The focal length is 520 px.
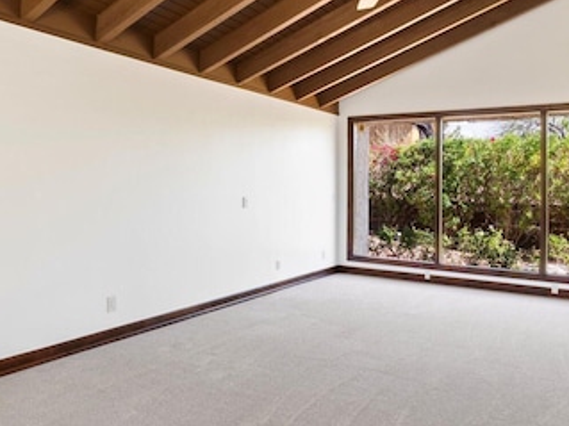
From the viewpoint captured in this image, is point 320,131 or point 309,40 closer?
point 309,40

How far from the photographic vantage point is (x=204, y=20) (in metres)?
4.39

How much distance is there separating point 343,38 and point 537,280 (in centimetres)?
370

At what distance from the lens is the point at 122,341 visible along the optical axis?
4.42 m

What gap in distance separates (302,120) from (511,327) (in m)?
3.64

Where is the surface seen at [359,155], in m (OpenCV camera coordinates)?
(1.12, -0.87, 7.75)

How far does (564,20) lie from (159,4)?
15.5 ft

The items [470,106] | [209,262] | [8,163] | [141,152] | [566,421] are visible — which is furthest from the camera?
[470,106]

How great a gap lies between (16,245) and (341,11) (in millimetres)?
3597

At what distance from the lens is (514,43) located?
20.6 ft

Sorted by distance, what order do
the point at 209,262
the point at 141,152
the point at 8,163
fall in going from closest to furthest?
the point at 8,163, the point at 141,152, the point at 209,262

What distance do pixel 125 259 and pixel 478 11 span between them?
4366 millimetres

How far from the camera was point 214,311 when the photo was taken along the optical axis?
5.46 meters

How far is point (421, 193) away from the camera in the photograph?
23.4 feet

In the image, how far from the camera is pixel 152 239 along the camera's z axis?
15.9 ft

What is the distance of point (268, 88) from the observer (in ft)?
20.5

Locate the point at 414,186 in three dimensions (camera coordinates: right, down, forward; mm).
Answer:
(1806, -387, 7209)

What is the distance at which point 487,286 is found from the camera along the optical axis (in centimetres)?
653

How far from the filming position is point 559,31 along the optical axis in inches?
237

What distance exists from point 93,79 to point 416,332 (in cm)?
353

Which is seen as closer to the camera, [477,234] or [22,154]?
[22,154]

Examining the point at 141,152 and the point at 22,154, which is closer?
the point at 22,154

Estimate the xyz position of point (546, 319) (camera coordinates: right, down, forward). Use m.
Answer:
(2.55, 1.03, 5.13)
